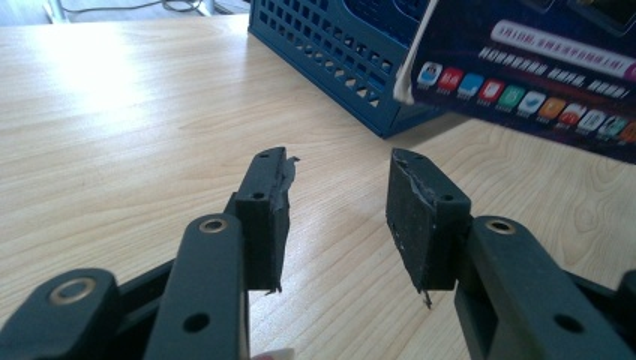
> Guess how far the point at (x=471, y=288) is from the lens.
Its depth is about 7.3 cm.
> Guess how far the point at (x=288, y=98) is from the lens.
Its depth is about 34.6 cm.
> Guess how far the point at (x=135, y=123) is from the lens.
Its depth is about 26.3 cm.
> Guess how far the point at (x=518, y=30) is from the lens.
Its depth is about 17.8 cm.
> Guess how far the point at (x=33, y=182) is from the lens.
Its depth is about 20.5 cm.
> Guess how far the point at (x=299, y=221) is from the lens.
Its depth is about 23.5 cm.
